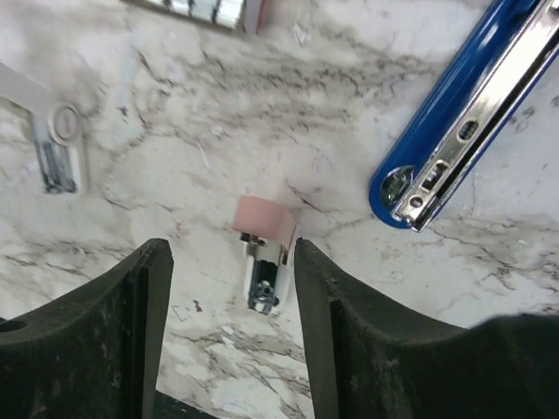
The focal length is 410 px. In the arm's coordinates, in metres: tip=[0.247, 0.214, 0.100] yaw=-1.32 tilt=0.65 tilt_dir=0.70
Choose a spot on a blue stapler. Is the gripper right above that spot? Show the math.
Blue stapler: pixel (543, 6)
Going straight down, the gripper lands at: (248, 227)
Error right in the image ~ 0.102 m
Error up in the image ~ 0.083 m
Image right, in the arm's axes = (cos(yaw), sin(yaw)) = (cos(-1.32), sin(-1.32)) = (0.248, -0.969)
Image up, in the arm's axes = (-sin(yaw), cos(yaw)) = (0.969, 0.248)
Move = error right * image right + error up * image up = 0.102 * (0.248, -0.969) + 0.083 * (0.969, 0.248) = (0.106, -0.078) m
Target = tip + move = (0.247, 0.214) + (0.106, -0.078) = (0.353, 0.136) m
Distance to move = sqrt(0.106**2 + (-0.078)**2) = 0.132 m
Lined up (within 0.02 m)? 0.132 >= 0.02, so no
